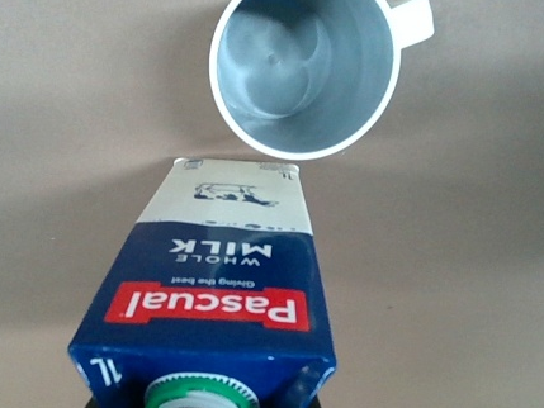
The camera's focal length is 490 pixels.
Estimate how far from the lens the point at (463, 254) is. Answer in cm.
36.4 centimeters
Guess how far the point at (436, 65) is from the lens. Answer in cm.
32.0 centimeters
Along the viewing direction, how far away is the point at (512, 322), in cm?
38.8 centimeters
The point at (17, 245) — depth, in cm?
31.4 centimeters
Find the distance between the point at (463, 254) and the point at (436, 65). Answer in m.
0.135 meters
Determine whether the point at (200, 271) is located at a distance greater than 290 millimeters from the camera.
no
